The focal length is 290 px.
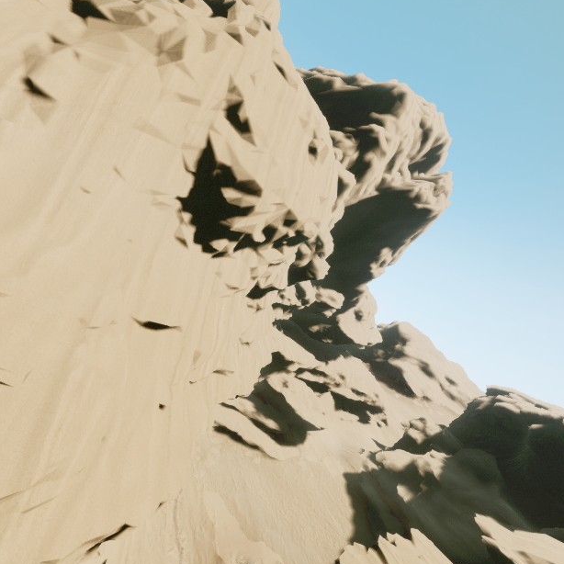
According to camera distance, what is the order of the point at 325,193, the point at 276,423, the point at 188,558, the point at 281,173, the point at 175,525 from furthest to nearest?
1. the point at 276,423
2. the point at 175,525
3. the point at 188,558
4. the point at 325,193
5. the point at 281,173

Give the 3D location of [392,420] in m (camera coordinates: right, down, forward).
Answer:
(23.81, 29.74, 63.60)

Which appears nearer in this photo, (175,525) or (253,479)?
(175,525)

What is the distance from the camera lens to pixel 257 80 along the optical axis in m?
13.4

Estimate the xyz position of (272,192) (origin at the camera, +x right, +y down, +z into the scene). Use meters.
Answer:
(-0.47, -4.28, 14.04)

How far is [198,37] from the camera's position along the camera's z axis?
11.6 metres

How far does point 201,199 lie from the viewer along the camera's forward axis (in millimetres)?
13157

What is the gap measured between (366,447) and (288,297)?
1120 inches

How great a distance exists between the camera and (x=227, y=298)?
48.2 feet

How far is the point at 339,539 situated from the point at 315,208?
30052 mm

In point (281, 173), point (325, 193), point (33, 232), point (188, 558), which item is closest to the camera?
point (33, 232)

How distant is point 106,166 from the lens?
926 centimetres

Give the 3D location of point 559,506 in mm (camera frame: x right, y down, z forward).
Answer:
(27241, 22018, 29186)

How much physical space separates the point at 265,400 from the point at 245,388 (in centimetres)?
2441

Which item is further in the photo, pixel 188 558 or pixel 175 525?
pixel 175 525

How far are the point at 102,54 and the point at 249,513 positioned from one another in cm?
3323

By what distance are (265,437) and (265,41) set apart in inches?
1446

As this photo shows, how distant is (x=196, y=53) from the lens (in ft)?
34.6

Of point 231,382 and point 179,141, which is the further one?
point 231,382

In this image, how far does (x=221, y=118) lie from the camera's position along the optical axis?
12.7 m

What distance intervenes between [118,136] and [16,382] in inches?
305

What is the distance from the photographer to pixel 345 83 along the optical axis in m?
32.6

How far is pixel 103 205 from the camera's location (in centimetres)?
903
